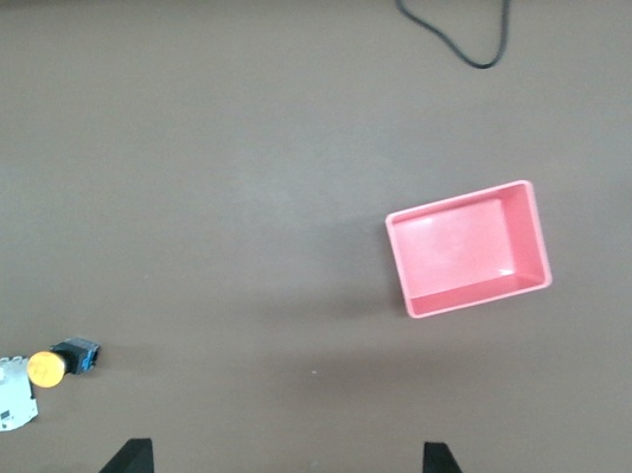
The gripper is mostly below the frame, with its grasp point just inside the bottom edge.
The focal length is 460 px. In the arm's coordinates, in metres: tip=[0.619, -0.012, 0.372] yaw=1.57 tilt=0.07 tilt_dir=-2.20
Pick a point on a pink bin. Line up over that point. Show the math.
Pink bin: at (468, 249)
Where the gripper would land: (329, 313)
Error right in the image ≈ 0.159 m
Error up in the image ≈ 0.072 m
Image right, in the arm's axes = (cos(yaw), sin(yaw)) = (cos(1.57), sin(1.57)) = (0.001, 1.000)
Image up, in the arm's axes = (-sin(yaw), cos(yaw)) = (-1.000, 0.001)
Move = error right × image right + error up × image up = 0.159 × (0.001, 1.000) + 0.072 × (-1.000, 0.001) = (-0.072, 0.159) m
Target = tip + move = (0.619, -0.012) + (-0.072, 0.159) = (0.547, 0.147) m
Distance to move = √((-0.072)² + 0.159²) = 0.175 m
Already lined up (within 0.02 m)? 0.175 ≥ 0.02, so no
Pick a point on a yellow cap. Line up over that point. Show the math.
Yellow cap: at (48, 368)
Where the gripper would land: (329, 313)
Error right in the image ≈ -0.294 m
Error up in the image ≈ -0.045 m
Image right, in the arm's axes = (cos(yaw), sin(yaw)) = (cos(1.57), sin(1.57)) = (0.001, 1.000)
Image up, in the arm's axes = (-sin(yaw), cos(yaw)) = (-1.000, 0.001)
Move = error right × image right + error up × image up = -0.294 × (0.001, 1.000) + (-0.045) × (-1.000, 0.001) = (0.045, -0.294) m
Target = tip + move = (0.619, -0.012) + (0.045, -0.294) = (0.664, -0.306) m
Distance to move = √(0.045² + (-0.294)²) = 0.297 m
Already lined up (within 0.02 m)? 0.297 ≥ 0.02, so no
